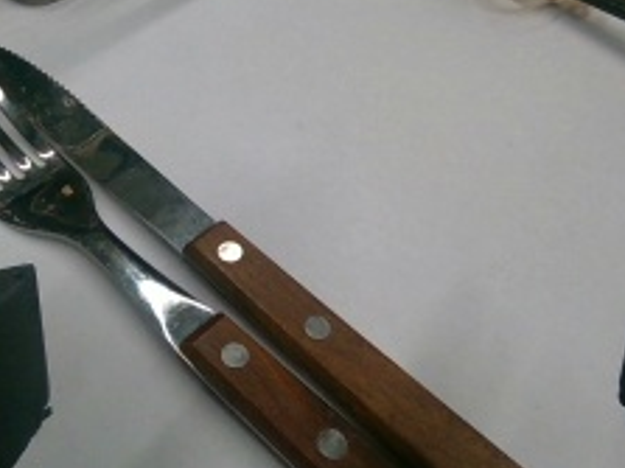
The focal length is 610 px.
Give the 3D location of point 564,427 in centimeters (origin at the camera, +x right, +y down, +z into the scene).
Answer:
(5.8, 4.5, 14.2)

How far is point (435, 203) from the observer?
0.178 metres

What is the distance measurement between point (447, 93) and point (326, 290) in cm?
9.4

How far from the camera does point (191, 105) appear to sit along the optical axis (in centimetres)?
18.3

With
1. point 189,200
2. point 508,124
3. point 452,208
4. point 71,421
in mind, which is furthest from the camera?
point 508,124

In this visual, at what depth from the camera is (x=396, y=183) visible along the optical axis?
0.179 metres

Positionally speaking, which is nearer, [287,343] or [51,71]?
[287,343]

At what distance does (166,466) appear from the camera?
0.392 ft

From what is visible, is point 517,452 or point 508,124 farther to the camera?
point 508,124

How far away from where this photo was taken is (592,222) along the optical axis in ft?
0.608

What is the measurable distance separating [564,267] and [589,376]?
33 millimetres

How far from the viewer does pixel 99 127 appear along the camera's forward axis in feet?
0.541

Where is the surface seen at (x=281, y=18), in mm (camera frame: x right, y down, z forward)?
(-11, -77, 219)

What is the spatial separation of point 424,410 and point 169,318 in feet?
0.192

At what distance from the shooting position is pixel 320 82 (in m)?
0.200

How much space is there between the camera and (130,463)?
118 millimetres

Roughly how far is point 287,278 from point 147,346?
35mm

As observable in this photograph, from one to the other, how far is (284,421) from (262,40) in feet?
0.448

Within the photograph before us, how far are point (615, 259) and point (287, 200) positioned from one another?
0.312 ft

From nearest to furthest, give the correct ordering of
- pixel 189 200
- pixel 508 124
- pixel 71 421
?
pixel 71 421 → pixel 189 200 → pixel 508 124

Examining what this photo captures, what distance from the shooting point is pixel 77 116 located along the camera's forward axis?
0.546ft

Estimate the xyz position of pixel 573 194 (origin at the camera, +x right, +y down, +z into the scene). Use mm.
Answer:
(79, -12, 191)

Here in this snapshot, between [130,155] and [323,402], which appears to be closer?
[323,402]
